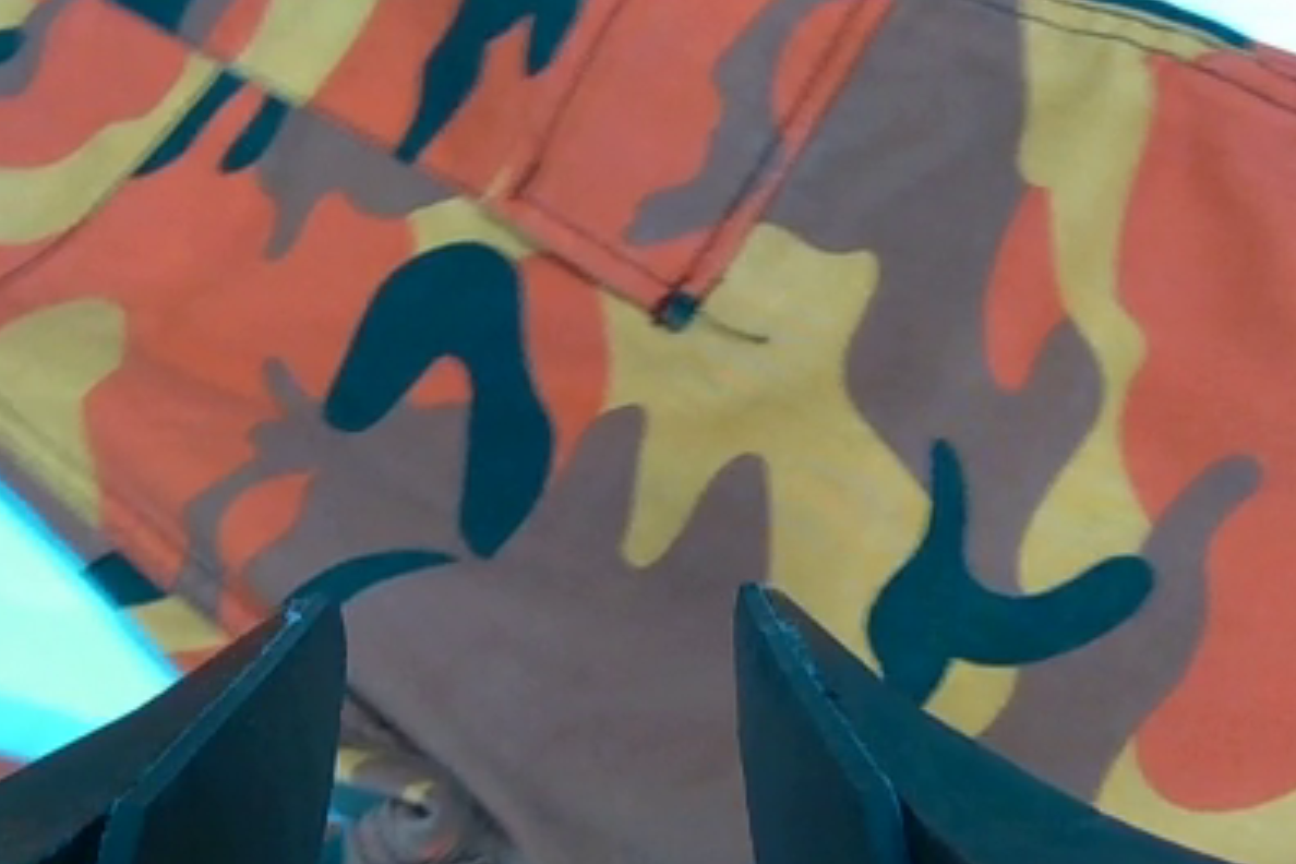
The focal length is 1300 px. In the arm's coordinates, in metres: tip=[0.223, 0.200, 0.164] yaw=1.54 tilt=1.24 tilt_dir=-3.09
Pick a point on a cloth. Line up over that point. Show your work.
Cloth: at (414, 184)
Where the gripper would land: (712, 760)
Error right in the picture ≈ -0.070 m
Error up in the picture ≈ 0.147 m
Picture right, in the arm's axes = (cos(yaw), sin(yaw)) = (cos(1.54), sin(1.54)) = (0.031, 1.000)
Picture up, in the arm's axes = (-sin(yaw), cos(yaw)) = (-1.000, 0.031)
Move = error right × picture right + error up × picture up = -0.070 × (0.031, 1.000) + 0.147 × (-1.000, 0.031) = (-0.149, -0.065) m
New position = tip + move = (0.223, 0.200) + (-0.149, -0.065) = (0.074, 0.135) m
Distance to move = √((-0.149)² + (-0.065)²) = 0.163 m
Lined up already (within 0.02 m)? 0.163 ≥ 0.02, so no
